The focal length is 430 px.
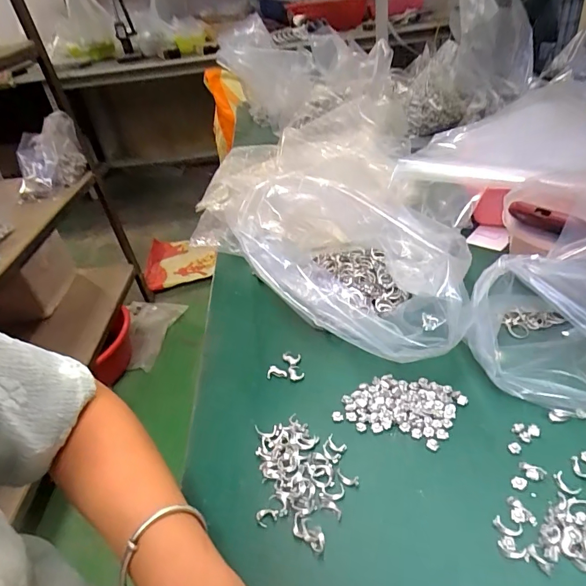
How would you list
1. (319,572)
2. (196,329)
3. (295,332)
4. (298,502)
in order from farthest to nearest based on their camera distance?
(196,329), (295,332), (298,502), (319,572)

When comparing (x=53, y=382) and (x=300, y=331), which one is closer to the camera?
(x=53, y=382)

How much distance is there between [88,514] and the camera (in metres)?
0.293

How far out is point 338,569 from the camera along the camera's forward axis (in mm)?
293

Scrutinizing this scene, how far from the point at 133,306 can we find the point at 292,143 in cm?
113.3

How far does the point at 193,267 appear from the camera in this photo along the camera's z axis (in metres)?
1.919

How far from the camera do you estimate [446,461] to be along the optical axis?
348 mm

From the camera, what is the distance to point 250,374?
0.457 meters

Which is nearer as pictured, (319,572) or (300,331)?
(319,572)

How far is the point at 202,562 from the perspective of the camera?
0.853 ft

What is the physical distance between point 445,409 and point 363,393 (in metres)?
0.076

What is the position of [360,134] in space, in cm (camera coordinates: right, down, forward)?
(13.0, -30.3, 82.0)

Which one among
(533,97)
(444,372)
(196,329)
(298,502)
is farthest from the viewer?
(196,329)

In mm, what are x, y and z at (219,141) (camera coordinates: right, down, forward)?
(-270, -559, 1606)

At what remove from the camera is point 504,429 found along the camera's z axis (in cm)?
36.3

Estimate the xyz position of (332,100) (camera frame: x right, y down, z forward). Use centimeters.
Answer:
(8.9, -42.3, 94.7)

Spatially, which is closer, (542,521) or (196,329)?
(542,521)

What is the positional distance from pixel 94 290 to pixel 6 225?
0.522 meters

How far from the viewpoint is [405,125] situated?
92.5cm

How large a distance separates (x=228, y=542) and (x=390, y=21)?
1776 mm

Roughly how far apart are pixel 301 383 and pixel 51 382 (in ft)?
0.727

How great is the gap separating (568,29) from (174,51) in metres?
1.912

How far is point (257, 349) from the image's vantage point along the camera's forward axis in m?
0.476
